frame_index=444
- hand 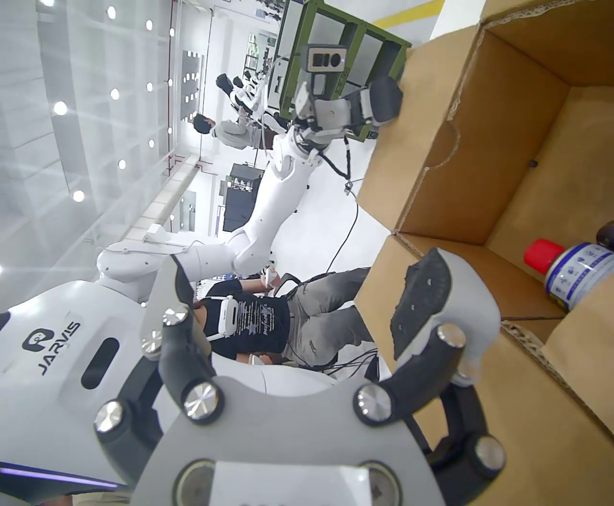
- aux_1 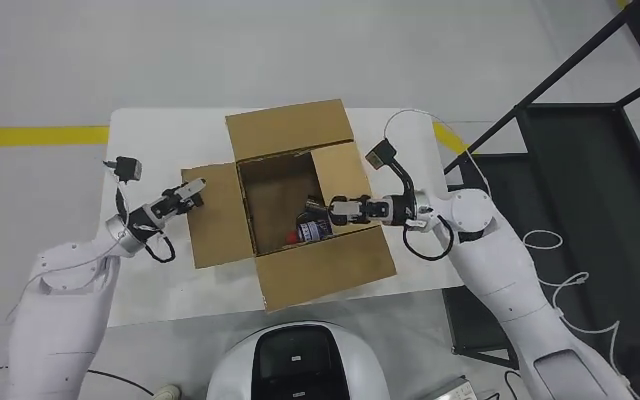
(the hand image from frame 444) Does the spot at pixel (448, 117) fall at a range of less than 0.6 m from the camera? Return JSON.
{"value": true}
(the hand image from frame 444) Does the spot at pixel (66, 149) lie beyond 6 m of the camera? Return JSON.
{"value": false}
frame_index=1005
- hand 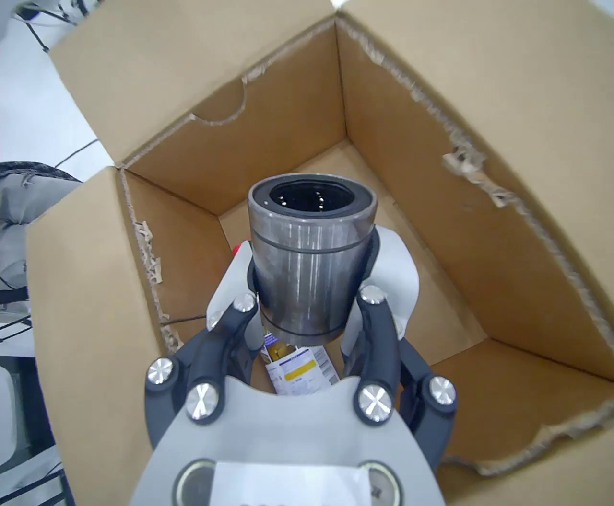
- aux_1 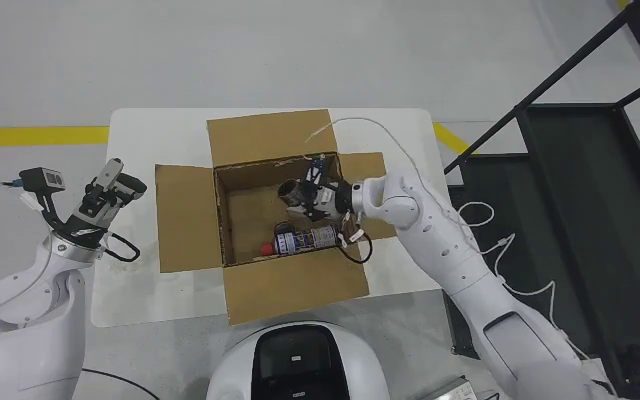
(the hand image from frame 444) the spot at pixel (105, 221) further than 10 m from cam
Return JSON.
{"value": false}
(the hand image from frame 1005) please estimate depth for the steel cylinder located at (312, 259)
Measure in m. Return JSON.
{"value_m": 0.08}
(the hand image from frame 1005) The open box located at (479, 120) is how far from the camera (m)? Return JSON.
{"value_m": 0.12}
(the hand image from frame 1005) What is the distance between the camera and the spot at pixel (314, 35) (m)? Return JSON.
{"value_m": 0.17}
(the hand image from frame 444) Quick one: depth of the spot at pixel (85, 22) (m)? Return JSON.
{"value_m": 2.91}
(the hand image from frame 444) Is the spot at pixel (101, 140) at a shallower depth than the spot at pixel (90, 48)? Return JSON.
{"value": false}
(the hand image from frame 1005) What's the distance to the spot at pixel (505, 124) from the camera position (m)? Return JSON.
{"value_m": 0.12}
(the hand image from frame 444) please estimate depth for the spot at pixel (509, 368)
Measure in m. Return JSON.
{"value_m": 0.15}
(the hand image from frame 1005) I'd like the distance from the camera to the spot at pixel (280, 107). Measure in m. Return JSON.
{"value_m": 0.22}
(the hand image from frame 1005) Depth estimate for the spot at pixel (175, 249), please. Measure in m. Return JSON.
{"value_m": 0.21}
